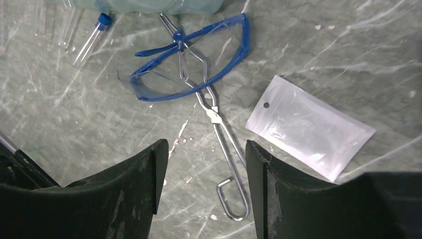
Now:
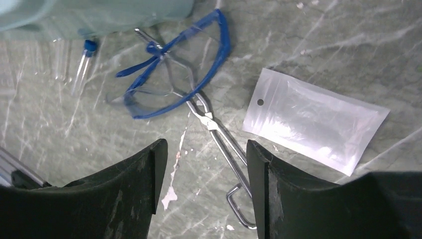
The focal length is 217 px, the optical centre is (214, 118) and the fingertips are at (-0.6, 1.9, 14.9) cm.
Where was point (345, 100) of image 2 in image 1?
[340, 116]
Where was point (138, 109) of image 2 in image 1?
[143, 91]
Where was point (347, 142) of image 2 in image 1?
[335, 152]
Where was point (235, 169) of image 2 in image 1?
[230, 162]
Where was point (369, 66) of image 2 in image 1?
[365, 91]
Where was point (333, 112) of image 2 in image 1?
[329, 124]
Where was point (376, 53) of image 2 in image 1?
[373, 81]
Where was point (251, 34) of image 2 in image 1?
[269, 42]
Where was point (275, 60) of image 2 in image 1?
[287, 70]
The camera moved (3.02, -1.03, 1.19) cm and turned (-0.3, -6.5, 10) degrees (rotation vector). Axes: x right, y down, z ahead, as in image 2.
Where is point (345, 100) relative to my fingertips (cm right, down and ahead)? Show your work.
Match in image 1: (340, 116)
Lens distortion: small
Without the rotation = (340, 116) rotated by (0.3, 6.5, -10) degrees = (373, 89)
Disparity in x = 373 - 345 = 28 px
Pixels from centre = 373 - 214 = 159 px
Depth = (focal length * move right - pixels from centre * move ahead) / disparity = (217 * 3.02 - 159 * 1.19) / 28 = (655.34 - 189.21) / 28 = 466.13 / 28 = 16.6 cm
Right of the camera = (x - centre x) * depth / focal length = (345 - 214) * 16.6 / 217 = 10.0 cm
Down from the camera = (y - centre y) * depth / focal length = (100 - 118) * 16.6 / 217 = -1.4 cm
Offset = (right, down, depth) - fingertips = (10.0, -1.4, 16.6) - (-0.6, 1.9, 14.9) = (10.6, -3.3, 1.7) cm
If I closed now, would that point be between the fingertips? no
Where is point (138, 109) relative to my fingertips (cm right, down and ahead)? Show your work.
Match in image 1: (143, 91)
Lens distortion: small
Without the rotation = (143, 91) rotated by (0.3, 6.5, -10) degrees = (166, 101)
Disparity in x = 166 - 138 = 28 px
Pixels from centre = 166 - 214 = -48 px
Depth = (focal length * move right - pixels from centre * move ahead) / disparity = (217 * 3.02 - (-48) * 1.19) / 28 = (655.34 - (-57.12)) / 28 = 712.46 / 28 = 25.4 cm
Right of the camera = (x - centre x) * depth / focal length = (138 - 214) * 25.4 / 217 = -8.9 cm
Down from the camera = (y - centre y) * depth / focal length = (109 - 118) * 25.4 / 217 = -1.1 cm
Offset = (right, down, depth) - fingertips = (-8.9, -1.1, 25.4) - (-0.6, 1.9, 14.9) = (-8.3, -3.0, 10.5) cm
If I closed now, would that point be between the fingertips? no
